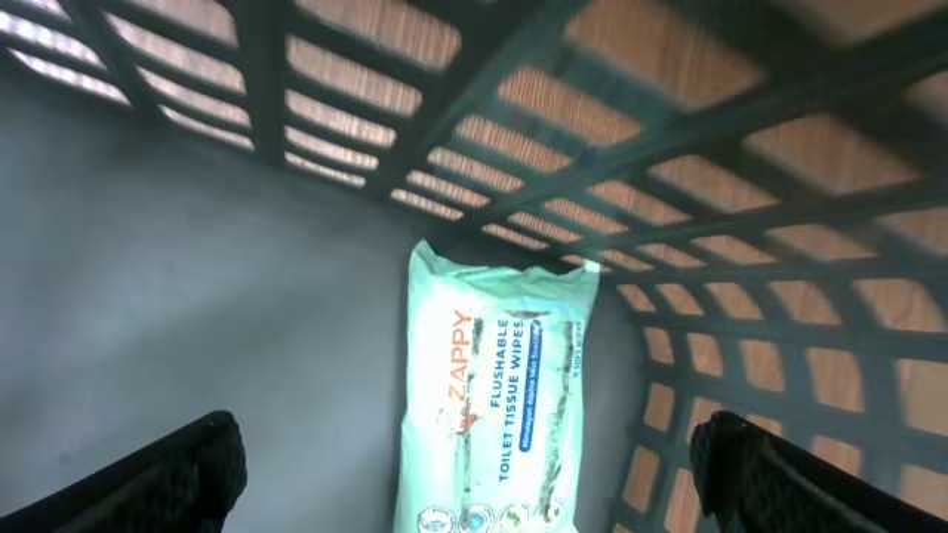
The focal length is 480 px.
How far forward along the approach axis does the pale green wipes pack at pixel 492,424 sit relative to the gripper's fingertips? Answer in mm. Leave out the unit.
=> 61
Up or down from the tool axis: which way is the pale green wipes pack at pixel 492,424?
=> down
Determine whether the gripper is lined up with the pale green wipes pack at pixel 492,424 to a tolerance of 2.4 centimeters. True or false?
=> False.
